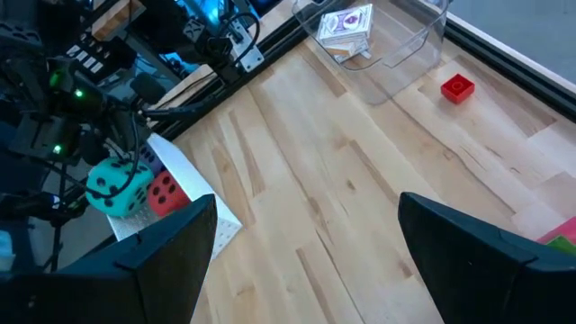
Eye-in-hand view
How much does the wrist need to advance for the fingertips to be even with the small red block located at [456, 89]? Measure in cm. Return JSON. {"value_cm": 34.5}
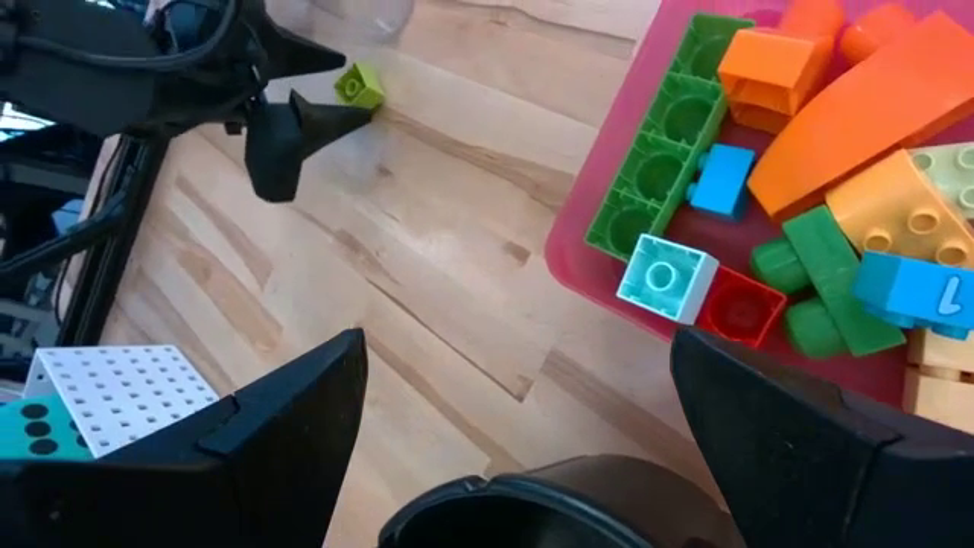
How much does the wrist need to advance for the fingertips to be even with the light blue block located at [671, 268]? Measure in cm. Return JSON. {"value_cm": 10.8}
